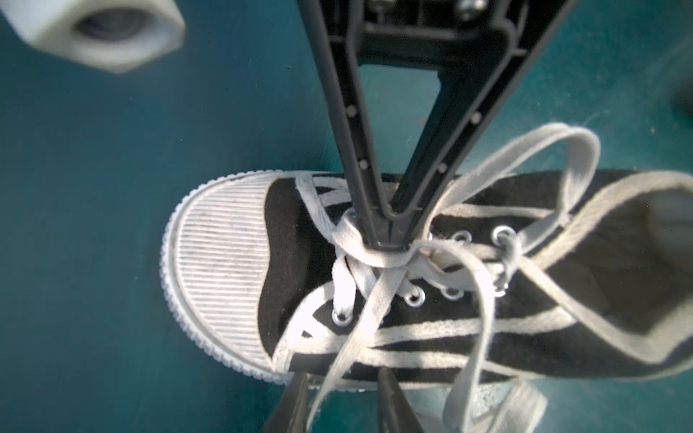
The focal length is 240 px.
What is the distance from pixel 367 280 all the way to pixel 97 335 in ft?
0.459

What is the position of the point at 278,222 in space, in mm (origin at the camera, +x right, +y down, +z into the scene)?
(-27, -5, 103)

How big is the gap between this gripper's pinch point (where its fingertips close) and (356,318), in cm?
2.1

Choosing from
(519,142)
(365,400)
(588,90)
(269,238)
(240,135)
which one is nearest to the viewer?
(519,142)

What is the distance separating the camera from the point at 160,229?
13.5 centimetres

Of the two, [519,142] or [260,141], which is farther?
[260,141]

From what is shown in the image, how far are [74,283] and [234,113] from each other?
0.122 m

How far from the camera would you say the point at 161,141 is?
0.146 m

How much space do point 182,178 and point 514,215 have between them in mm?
168

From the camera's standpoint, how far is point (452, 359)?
8.9 centimetres

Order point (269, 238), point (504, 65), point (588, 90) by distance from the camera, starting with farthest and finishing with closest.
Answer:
point (588, 90) → point (269, 238) → point (504, 65)

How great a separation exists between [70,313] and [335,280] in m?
0.140

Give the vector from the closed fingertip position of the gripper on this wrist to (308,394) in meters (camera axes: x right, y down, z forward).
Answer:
(-0.011, 0.003, -0.007)

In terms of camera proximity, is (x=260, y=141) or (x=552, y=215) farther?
(x=260, y=141)

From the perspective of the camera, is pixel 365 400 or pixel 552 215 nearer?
pixel 552 215

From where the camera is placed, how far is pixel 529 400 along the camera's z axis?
8.8 centimetres

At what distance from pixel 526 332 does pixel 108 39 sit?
0.148m

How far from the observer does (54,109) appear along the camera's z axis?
0.472ft

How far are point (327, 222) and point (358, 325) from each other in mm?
40

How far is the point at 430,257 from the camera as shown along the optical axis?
88 mm

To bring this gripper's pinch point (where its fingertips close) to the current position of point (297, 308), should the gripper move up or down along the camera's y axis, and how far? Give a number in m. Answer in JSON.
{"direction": "up", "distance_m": 0.023}

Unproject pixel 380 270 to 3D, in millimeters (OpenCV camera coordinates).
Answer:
(15, 13, 94)

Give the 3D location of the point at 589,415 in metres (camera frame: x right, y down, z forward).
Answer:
(0.143, 0.097, 0.138)

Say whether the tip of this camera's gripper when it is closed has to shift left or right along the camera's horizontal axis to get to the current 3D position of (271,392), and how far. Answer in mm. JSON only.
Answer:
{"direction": "left", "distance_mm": 35}

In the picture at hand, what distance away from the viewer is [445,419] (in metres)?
0.090

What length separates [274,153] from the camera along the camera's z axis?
0.495ft

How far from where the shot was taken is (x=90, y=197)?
135 millimetres
